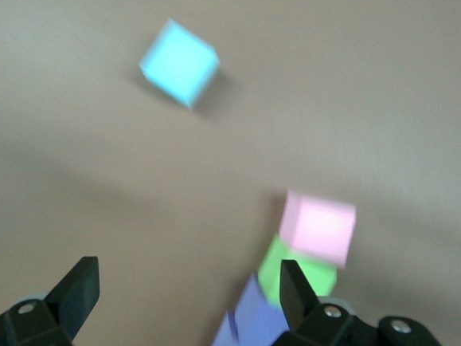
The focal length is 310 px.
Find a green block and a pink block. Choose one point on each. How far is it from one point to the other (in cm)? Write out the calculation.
Green block: pixel (321, 273), depth ~ 34.9 cm
Pink block: pixel (317, 226), depth ~ 34.4 cm
Difference in the image plane ~ 5.6 cm
Depth difference = 34.9 - 34.4 = 0.5 cm
Total distance = sqrt(difference in the image plane**2 + depth difference**2) = sqrt(5.6**2 + 0.5**2) = 5.6 cm
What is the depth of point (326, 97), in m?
0.396
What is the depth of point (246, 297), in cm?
39.2
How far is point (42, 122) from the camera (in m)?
0.388
